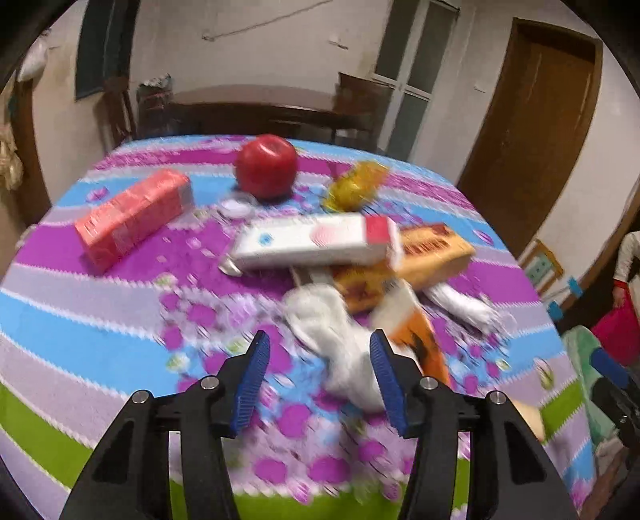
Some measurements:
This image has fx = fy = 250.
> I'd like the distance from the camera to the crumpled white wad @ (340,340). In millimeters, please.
Approximately 142 mm.
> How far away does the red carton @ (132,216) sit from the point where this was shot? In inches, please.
Approximately 6.6 in.
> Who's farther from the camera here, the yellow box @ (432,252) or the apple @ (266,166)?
The apple.
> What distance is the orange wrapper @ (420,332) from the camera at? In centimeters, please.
Approximately 13.2 cm.
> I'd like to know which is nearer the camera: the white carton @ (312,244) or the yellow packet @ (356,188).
The white carton.
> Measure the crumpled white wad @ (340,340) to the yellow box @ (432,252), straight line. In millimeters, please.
Approximately 112 mm.
